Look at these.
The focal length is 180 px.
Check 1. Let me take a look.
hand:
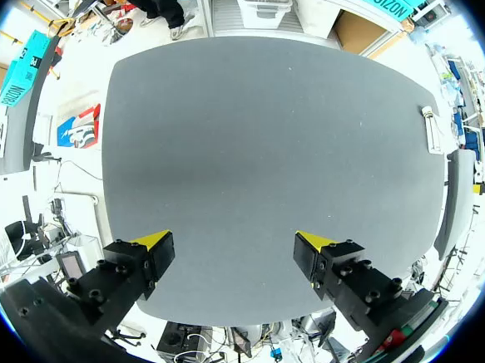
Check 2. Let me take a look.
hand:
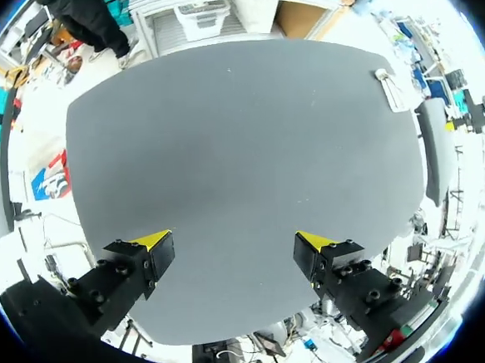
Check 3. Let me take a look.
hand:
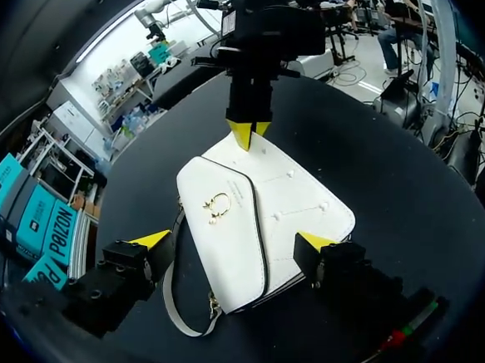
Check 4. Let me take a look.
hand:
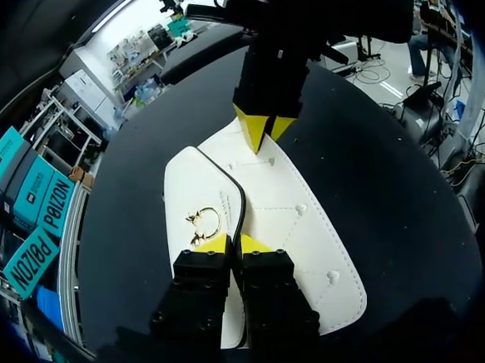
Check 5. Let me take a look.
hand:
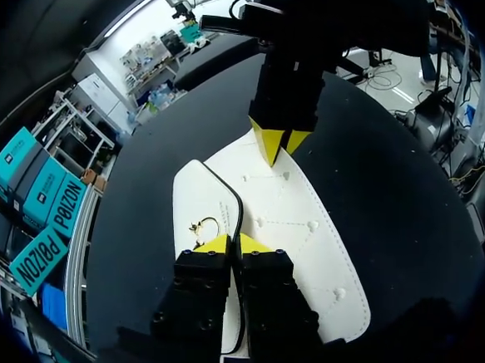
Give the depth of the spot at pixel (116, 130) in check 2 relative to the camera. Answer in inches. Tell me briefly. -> I'd estimate 10.8 in.
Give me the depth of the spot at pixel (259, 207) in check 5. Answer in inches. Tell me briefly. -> I'd say 5.2 in.
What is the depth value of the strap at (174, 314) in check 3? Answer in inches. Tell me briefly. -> I'd estimate 6.8 in.
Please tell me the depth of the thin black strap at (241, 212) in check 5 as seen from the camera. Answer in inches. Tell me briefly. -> Maybe 5.0 in.
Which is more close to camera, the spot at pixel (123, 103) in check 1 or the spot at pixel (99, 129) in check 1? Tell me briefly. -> the spot at pixel (123, 103) in check 1
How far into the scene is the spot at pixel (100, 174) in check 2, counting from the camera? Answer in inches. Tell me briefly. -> Roughly 10.6 in.
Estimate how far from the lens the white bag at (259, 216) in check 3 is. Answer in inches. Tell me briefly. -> 6.0 in or so.
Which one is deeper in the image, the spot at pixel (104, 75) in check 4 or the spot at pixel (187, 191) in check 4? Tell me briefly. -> The spot at pixel (104, 75) in check 4 is farther.
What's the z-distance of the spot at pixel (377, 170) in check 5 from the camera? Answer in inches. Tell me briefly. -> About 5.7 in.
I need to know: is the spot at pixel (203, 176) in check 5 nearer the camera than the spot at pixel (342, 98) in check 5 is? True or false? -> True
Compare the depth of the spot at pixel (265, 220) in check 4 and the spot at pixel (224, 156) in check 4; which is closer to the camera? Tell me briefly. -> The spot at pixel (265, 220) in check 4 is nearer the lens.
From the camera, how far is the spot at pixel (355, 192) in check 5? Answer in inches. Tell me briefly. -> Around 5.8 in.
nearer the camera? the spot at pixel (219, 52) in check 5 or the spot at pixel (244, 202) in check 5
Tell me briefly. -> The spot at pixel (244, 202) in check 5 is in front.
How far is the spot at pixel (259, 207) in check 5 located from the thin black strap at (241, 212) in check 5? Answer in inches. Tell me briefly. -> Looks like 0.6 in.
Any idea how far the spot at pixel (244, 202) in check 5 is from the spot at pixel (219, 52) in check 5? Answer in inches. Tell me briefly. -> The distance is about 40.5 in.
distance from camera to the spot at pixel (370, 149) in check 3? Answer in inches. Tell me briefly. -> Estimated at 7.3 in.
